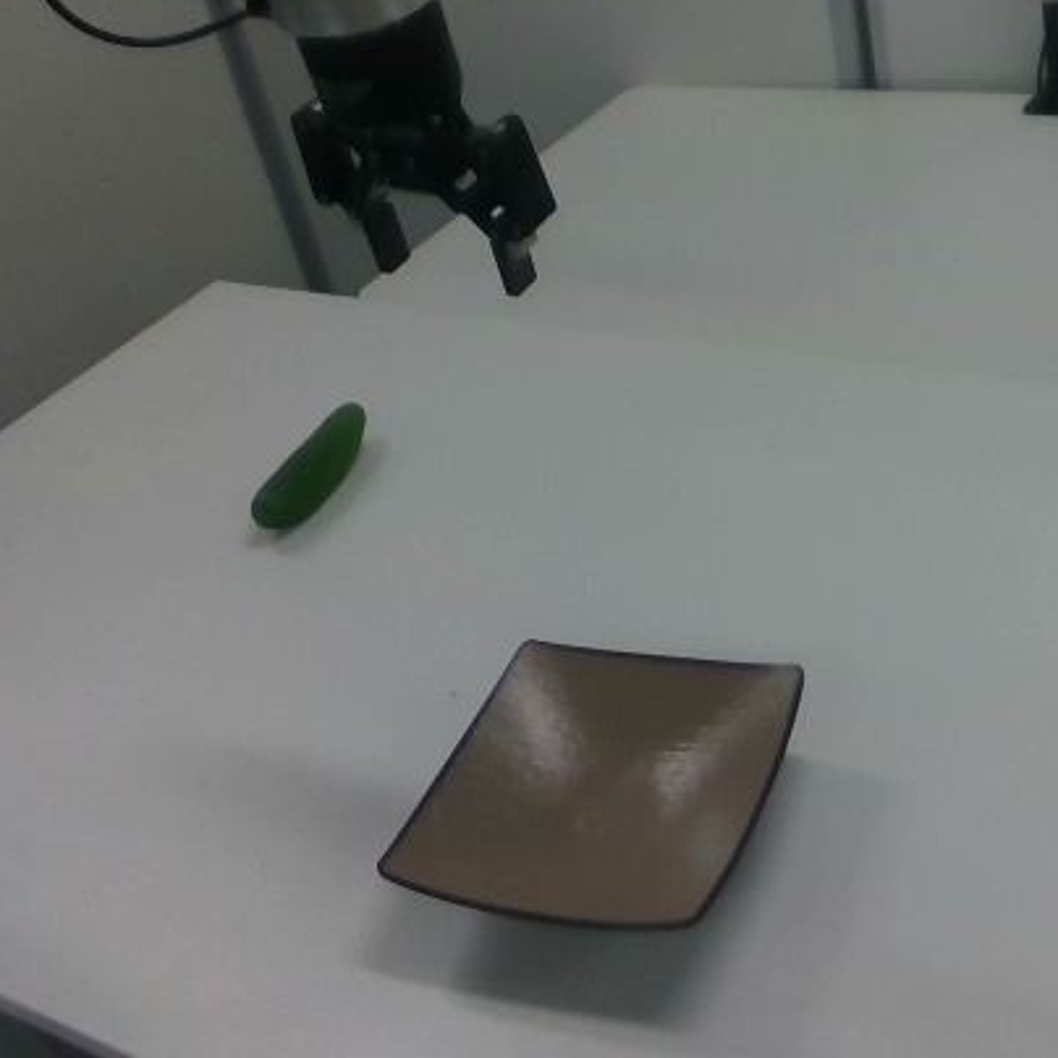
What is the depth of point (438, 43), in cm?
80.7
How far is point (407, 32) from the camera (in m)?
0.790
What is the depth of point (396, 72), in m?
0.793
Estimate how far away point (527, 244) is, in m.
0.869
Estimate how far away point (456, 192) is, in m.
0.841
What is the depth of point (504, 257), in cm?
86.4
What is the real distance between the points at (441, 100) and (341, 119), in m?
0.051
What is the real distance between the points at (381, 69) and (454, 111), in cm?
4.8
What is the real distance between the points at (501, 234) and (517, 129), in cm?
5.9
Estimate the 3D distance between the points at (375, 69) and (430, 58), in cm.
3.0
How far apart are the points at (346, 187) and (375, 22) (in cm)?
15.5
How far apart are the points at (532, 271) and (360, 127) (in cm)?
12.4
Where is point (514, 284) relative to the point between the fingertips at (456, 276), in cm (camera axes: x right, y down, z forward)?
3.7, 0.8, -3.3
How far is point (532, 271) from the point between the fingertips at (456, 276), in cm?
5.7
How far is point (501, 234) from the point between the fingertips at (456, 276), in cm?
7.1
